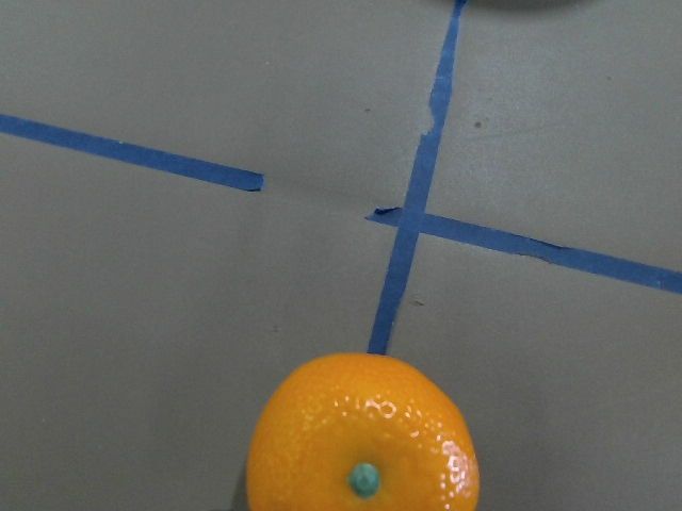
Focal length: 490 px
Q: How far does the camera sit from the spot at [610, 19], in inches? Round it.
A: 10 in
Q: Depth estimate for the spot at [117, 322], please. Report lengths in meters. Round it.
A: 0.21 m
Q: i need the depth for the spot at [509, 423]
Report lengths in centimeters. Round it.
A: 20 cm
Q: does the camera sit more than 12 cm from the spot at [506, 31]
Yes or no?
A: Yes
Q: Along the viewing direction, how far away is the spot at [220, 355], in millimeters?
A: 210 mm
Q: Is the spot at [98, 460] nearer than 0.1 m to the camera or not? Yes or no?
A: No
